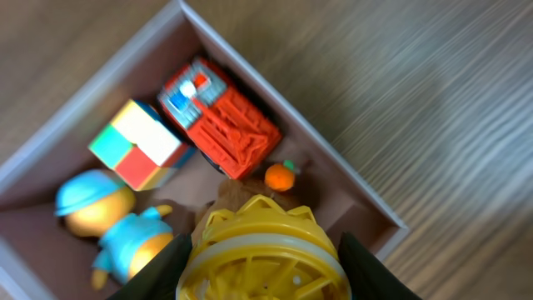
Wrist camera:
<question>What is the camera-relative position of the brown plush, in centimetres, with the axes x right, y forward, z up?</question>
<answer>-2.2, 19.9, -3.0</answer>
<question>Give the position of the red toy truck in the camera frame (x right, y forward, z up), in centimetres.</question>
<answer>-2.1, 18.4, 0.9</answer>
